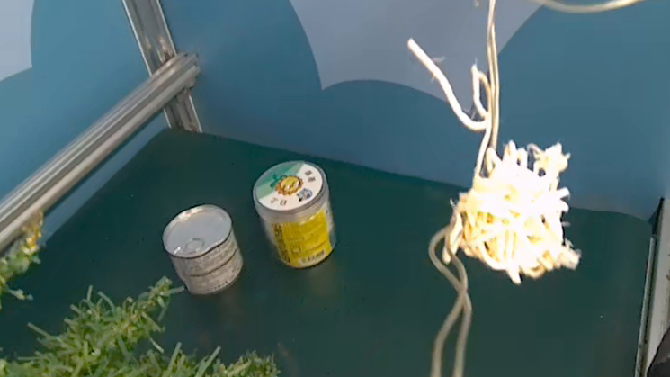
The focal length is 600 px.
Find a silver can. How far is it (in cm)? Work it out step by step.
Pixel: (201, 245)
Edges: (189, 208), (216, 290)
Span in the image = √((216 - 189)² + (290 - 208)²) = 86 px
Actual span ≈ 9.3 cm
Distance = focal length × actual span / span in the image = 600 × 9.3 / 86 = 64.9 cm
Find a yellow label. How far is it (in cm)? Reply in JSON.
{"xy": [304, 237], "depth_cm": 67.0}
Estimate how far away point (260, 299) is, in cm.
65.1
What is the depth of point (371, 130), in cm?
83.1
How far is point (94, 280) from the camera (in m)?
0.676
